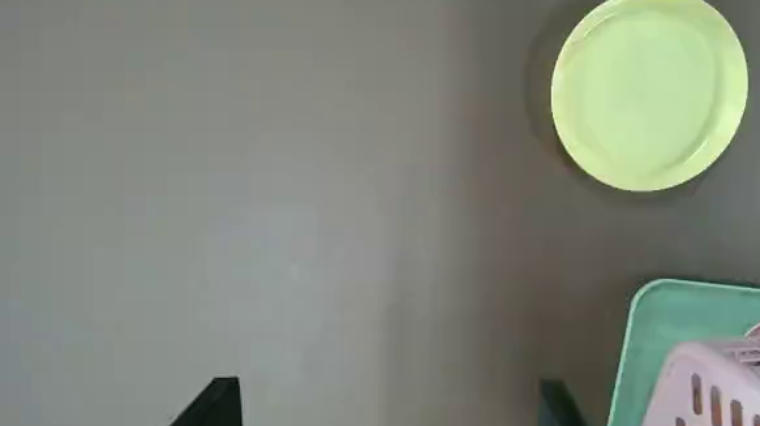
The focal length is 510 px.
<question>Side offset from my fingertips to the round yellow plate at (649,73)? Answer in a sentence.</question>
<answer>The horizontal offset in the image from the tool tip to the round yellow plate at (649,73) is 224 millimeters to the right.</answer>
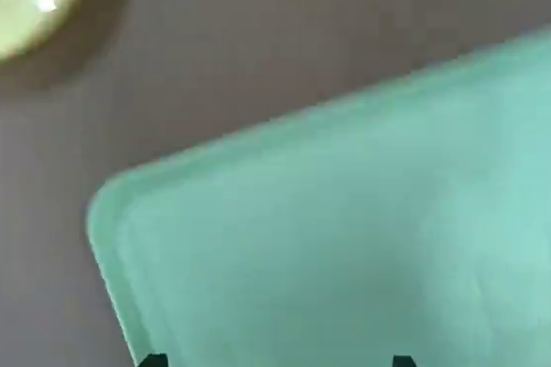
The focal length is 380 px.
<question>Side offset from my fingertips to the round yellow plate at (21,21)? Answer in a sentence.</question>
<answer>The horizontal offset in the image from the tool tip to the round yellow plate at (21,21) is 163 millimeters to the left.</answer>
